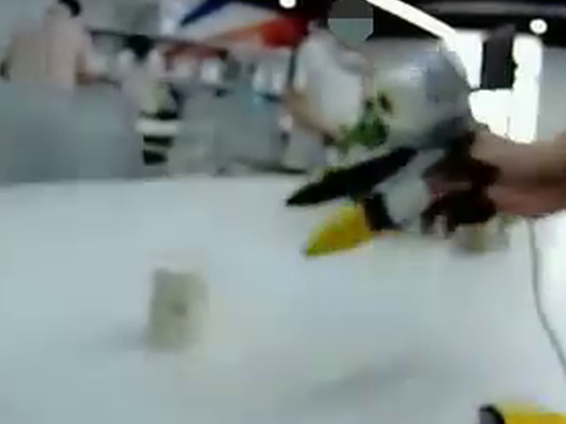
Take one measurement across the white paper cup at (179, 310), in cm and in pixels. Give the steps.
Physical size ≈ 4.6 cm
Edge pixels: (151, 307), (200, 313)
Apparent size = sqrt((200 - 151)^2 + (313 - 307)^2) = 49 px
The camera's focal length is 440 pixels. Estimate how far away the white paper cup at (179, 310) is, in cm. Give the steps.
Depth = focal length * physical size / apparent size = 440 * 4.6 / 49 = 41.3 cm
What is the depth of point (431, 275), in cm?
67.0
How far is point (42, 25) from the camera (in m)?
2.146
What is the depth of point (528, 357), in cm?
41.2
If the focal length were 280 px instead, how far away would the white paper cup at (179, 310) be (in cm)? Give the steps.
Depth = focal length * physical size / apparent size = 280 * 4.6 / 49 = 26.3 cm
